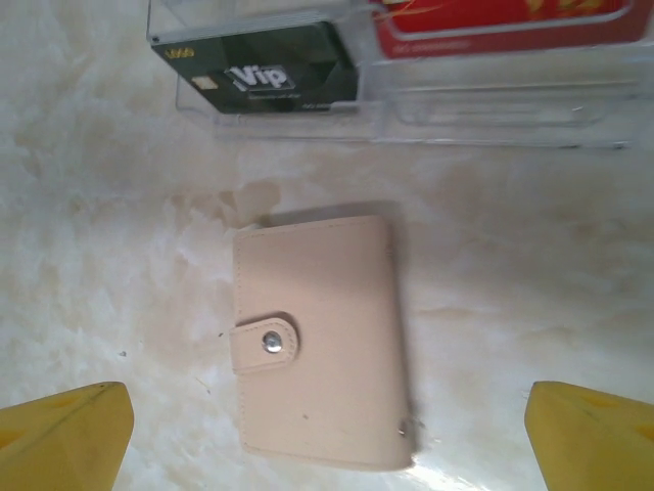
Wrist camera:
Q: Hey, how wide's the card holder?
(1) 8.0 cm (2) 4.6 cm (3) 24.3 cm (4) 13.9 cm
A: (1) 8.0 cm
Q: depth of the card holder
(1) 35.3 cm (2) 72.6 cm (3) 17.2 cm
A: (3) 17.2 cm
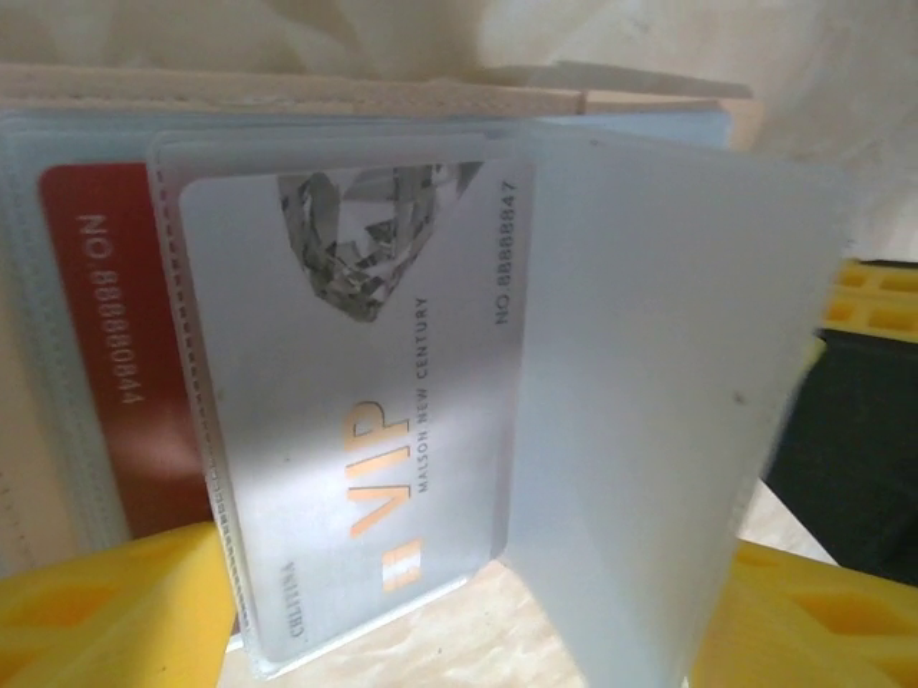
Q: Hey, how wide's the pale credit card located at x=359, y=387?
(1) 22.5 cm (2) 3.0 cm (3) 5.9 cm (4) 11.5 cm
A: (3) 5.9 cm
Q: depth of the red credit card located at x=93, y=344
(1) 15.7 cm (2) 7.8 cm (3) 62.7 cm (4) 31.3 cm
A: (2) 7.8 cm
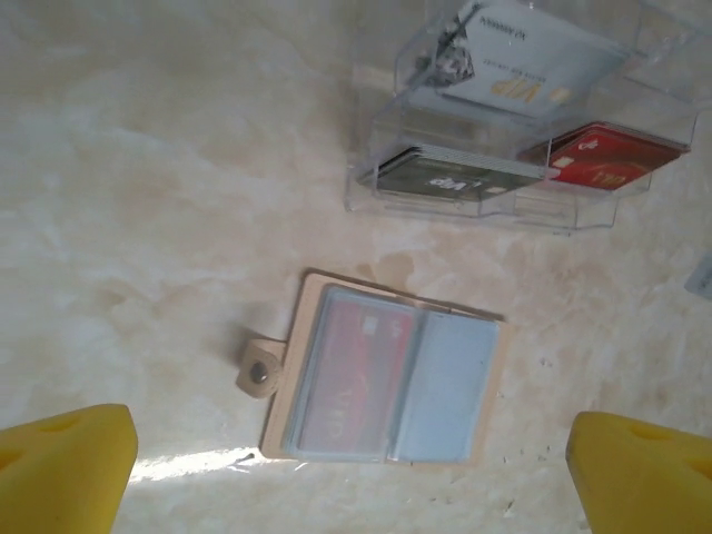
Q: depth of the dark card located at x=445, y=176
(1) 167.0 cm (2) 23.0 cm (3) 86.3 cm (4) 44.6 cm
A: (2) 23.0 cm
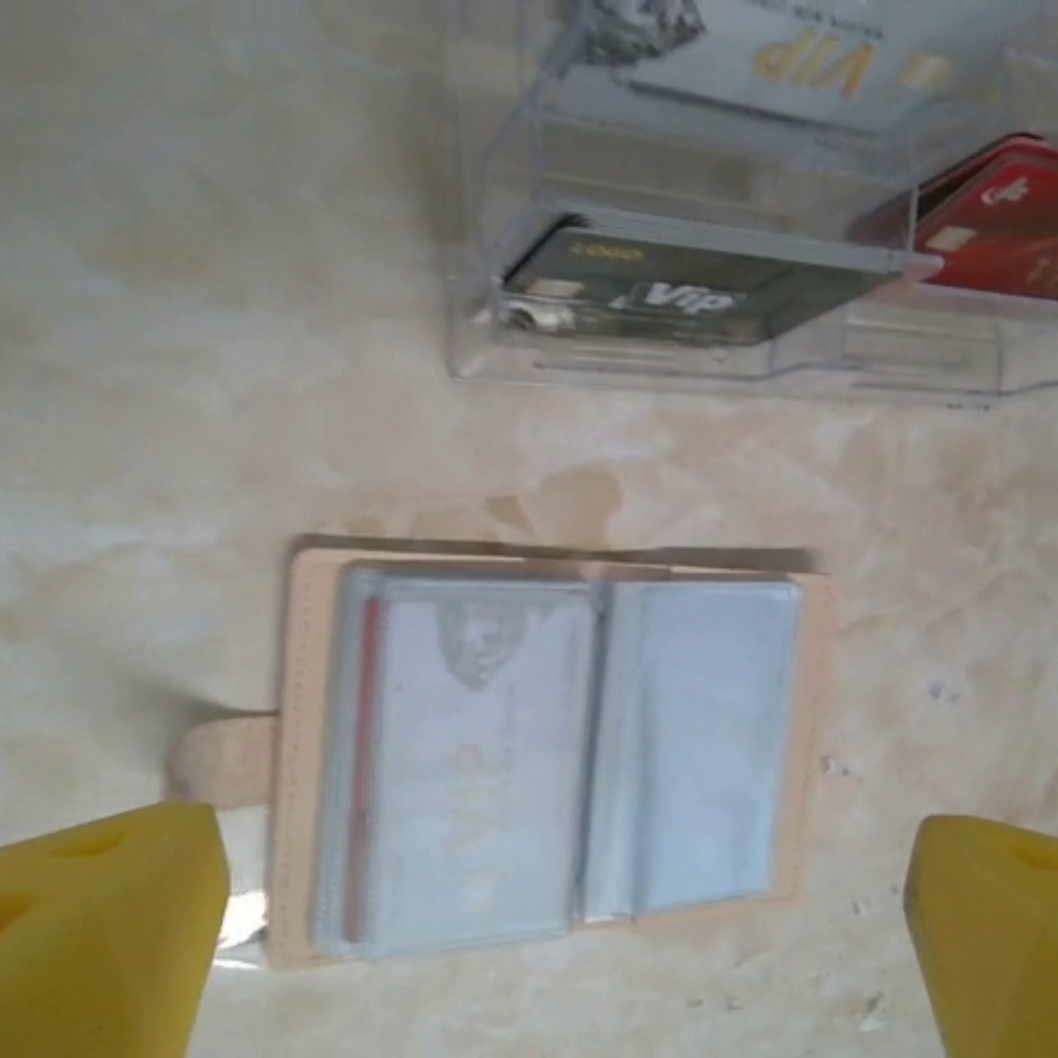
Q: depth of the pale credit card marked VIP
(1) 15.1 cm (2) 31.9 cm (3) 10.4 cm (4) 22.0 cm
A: (4) 22.0 cm
